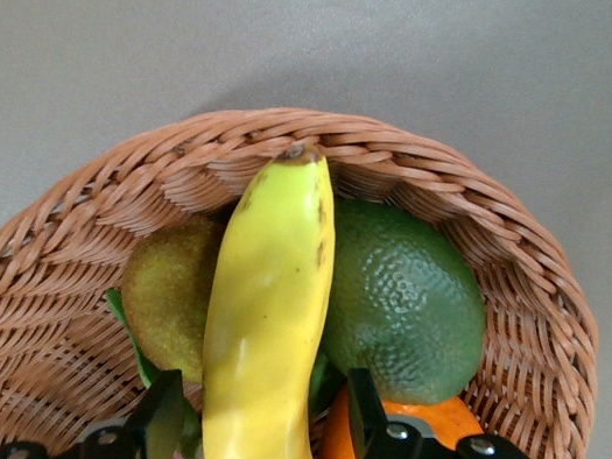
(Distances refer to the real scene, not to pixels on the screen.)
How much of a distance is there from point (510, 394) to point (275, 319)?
0.400ft

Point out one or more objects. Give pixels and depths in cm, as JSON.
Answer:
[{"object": "brownish-green fruit", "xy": [166, 292], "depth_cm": 15.9}, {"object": "yellow banana", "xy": [268, 327], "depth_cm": 13.1}, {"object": "basket", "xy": [58, 211], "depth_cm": 14.6}, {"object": "dark green fruit", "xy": [402, 292], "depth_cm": 15.0}]

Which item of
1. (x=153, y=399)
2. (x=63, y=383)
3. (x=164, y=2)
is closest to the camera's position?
(x=153, y=399)

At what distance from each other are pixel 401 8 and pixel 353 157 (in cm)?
9.3

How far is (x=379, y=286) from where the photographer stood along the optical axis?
150 mm

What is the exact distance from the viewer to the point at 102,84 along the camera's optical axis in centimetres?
19.4

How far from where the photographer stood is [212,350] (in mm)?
139

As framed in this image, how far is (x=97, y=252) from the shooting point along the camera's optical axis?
16.7cm

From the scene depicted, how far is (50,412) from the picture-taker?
211 millimetres

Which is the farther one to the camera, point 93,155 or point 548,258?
point 93,155

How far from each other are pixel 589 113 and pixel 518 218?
0.102 m

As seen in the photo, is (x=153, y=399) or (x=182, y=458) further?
(x=182, y=458)

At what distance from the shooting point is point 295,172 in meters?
0.124

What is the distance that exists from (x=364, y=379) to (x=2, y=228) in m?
0.127

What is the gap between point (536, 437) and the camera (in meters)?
0.184

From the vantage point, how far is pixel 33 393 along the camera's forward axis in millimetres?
207

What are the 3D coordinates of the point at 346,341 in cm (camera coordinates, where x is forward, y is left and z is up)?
(15.6, -1.4, -3.9)

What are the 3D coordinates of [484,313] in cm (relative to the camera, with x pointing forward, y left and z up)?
(16.5, -6.4, -3.1)
